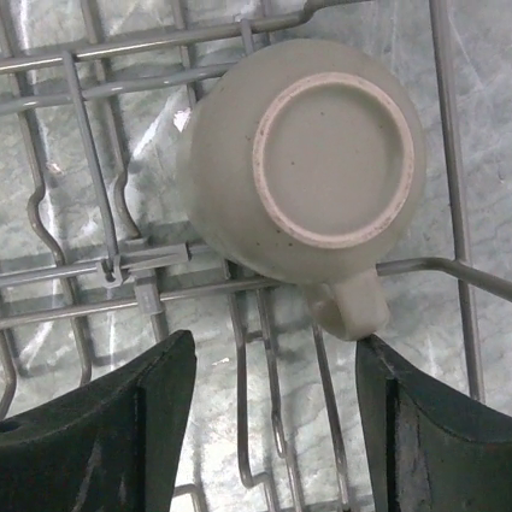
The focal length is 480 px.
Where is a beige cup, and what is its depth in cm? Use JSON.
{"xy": [301, 156], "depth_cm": 10.5}
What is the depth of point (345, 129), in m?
0.10
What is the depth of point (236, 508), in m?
0.19
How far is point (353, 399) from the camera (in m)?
0.18
